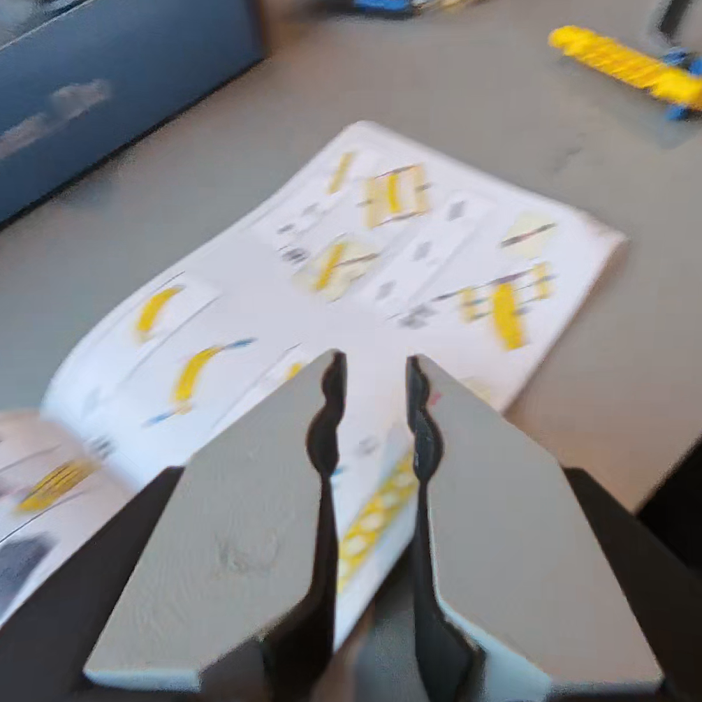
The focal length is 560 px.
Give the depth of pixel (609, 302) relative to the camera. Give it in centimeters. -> 20.2 centimeters
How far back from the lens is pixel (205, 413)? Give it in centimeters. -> 18.0 centimeters
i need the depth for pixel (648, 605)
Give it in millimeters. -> 67 millimeters
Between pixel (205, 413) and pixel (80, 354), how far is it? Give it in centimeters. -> 5.0 centimeters
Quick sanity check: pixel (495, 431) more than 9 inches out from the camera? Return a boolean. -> False
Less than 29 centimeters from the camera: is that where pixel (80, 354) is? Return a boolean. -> True
